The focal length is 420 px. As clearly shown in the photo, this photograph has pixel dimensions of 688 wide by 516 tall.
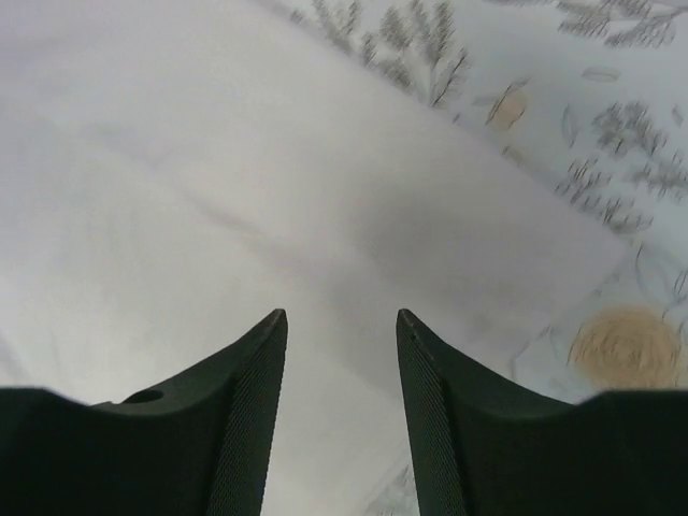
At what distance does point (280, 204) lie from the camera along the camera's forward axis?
7.96 inches

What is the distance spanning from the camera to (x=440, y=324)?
192 millimetres

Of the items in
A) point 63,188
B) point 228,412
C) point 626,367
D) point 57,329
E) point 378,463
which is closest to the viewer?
point 228,412

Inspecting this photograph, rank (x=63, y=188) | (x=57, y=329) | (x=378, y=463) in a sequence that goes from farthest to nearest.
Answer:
(x=57, y=329) > (x=63, y=188) > (x=378, y=463)

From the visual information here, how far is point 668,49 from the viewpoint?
13.6 centimetres

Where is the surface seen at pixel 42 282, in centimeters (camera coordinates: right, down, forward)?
(-20.4, 1.3, 28.3)

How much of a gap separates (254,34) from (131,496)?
0.184m

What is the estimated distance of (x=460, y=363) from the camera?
0.094 m

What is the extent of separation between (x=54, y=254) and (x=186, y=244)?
109 mm

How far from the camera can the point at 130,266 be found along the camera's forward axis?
24.9cm

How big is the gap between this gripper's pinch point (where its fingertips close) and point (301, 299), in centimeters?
6.8

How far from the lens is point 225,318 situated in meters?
0.236

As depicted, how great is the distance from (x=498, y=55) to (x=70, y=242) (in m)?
0.260

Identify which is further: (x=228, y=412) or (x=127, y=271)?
(x=127, y=271)

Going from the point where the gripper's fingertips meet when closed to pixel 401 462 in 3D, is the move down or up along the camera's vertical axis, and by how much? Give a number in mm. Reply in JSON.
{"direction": "down", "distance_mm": 87}

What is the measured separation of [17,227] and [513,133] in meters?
0.303

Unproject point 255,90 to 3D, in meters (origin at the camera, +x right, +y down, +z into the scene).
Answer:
(-0.040, -0.078, 0.190)

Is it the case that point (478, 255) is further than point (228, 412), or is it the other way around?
point (478, 255)

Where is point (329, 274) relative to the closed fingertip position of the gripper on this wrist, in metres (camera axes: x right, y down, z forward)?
(-0.006, -0.013, 0.055)

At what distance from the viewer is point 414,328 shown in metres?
0.120

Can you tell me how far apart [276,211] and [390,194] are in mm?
57

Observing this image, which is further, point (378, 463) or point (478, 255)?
point (378, 463)

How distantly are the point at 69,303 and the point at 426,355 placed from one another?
10.72 inches

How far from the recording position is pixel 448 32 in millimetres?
156

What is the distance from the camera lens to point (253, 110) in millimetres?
193

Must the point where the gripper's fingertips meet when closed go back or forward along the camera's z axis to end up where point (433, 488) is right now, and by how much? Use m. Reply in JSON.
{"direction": "back", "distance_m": 0.062}

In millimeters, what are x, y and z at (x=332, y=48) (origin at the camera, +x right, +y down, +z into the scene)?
(-5, -88, 172)
